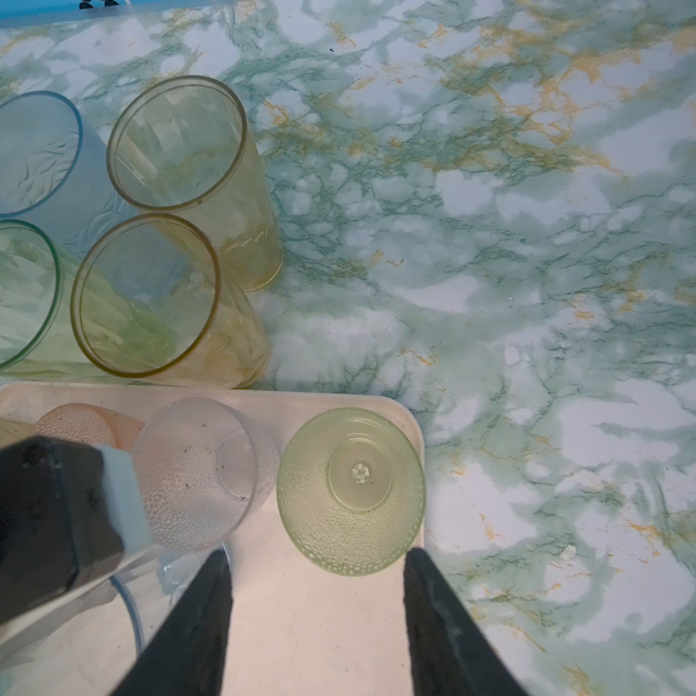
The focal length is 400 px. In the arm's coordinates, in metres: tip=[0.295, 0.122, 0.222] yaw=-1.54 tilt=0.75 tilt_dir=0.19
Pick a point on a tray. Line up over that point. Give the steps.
Tray: pixel (317, 628)
Spot straight below the gripper: (343, 512)
Gap right in the picture ≈ -0.029 m
Gap up in the picture ≈ -0.083 m
Picture right, in the arm's axes = (cos(yaw), sin(yaw)) = (cos(-1.54), sin(-1.54)) = (0.031, -1.000)
Picture up, in the arm's axes = (-sin(yaw), cos(yaw)) = (1.000, 0.031)
Move = gap right * picture right + gap up * picture up = -0.029 * (0.031, -1.000) + (-0.083) * (1.000, 0.031) = (-0.084, 0.026) m
Goal = tip + move = (0.295, 0.122) + (-0.084, 0.026) = (0.211, 0.148) m
Distance to move = sqrt((-0.084)^2 + 0.026^2) = 0.088 m
Lined up before the move (within 0.02 m)? 0.088 >= 0.02, so no
